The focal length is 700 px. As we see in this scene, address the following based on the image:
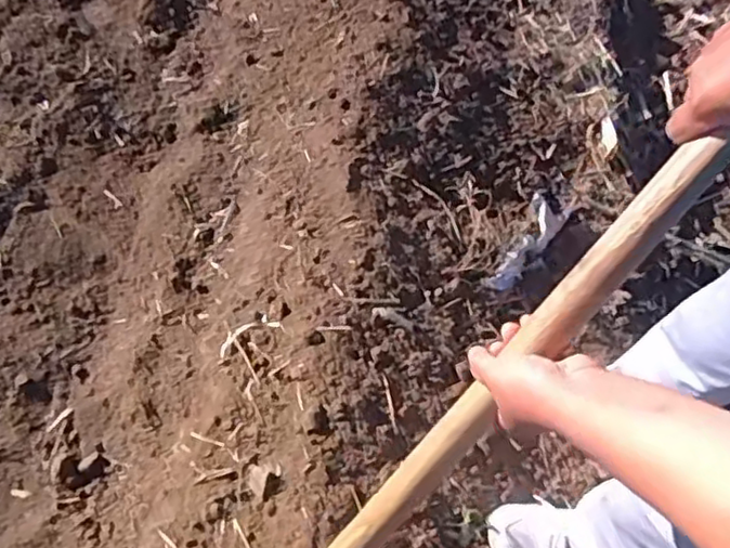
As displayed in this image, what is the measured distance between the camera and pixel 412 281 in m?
1.375

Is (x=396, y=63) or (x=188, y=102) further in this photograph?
(x=188, y=102)

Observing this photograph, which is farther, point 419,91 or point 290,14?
point 290,14

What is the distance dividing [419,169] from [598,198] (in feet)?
1.555

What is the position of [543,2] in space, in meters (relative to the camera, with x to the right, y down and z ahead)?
(0.521, -0.793, 2.049)

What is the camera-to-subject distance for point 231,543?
115.6cm

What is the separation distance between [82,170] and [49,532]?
0.889 metres

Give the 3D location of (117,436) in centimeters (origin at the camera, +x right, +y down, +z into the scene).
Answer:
(-50.6, 33.3, 143.4)

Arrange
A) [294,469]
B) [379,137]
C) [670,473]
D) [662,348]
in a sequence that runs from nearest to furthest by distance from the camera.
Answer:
1. [670,473]
2. [662,348]
3. [294,469]
4. [379,137]

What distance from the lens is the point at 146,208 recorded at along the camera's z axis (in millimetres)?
1717

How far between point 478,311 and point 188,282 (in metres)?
0.642

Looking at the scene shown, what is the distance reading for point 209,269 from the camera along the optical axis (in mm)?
1571

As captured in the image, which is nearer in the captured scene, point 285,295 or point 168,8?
point 285,295

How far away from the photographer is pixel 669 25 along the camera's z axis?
2.227 m

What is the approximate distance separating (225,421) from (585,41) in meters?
1.443

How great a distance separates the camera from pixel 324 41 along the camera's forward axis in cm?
176.3

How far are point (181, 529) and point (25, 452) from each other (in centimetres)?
46.6

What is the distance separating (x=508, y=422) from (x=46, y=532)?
115.7 centimetres

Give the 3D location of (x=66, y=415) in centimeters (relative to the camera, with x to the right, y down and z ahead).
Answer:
(-63.0, 29.8, 147.9)

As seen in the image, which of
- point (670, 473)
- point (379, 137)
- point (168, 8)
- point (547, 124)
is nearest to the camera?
point (670, 473)

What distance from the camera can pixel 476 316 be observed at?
1.406 m

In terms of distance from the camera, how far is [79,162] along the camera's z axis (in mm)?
1810

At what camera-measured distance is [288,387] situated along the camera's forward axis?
1251 mm
